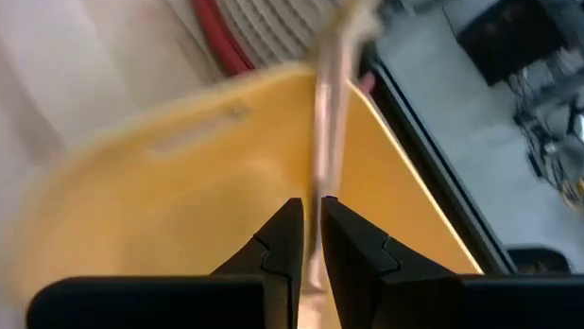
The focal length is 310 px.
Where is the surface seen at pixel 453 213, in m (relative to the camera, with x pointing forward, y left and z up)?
(0.259, -0.136, -0.041)

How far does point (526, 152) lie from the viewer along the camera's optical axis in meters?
2.064

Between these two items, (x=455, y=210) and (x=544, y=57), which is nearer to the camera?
(x=455, y=210)

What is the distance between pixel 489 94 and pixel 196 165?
8.062 ft

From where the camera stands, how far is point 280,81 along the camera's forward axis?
0.129 meters

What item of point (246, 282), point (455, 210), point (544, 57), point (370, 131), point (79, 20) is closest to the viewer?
point (246, 282)

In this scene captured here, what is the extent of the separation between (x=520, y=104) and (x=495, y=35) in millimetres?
573

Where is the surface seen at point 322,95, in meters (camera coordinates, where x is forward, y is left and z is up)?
(0.131, -0.013, 0.029)

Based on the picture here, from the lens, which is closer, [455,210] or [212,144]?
[212,144]

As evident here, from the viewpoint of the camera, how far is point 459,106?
1.896 metres

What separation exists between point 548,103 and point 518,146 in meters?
0.447

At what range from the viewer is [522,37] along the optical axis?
189.6 centimetres

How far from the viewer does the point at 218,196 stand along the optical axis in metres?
0.170

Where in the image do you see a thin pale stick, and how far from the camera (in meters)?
[330,106], 0.132 meters

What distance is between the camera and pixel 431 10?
2159 millimetres

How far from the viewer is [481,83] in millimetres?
2112

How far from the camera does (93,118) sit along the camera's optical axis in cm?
15.8
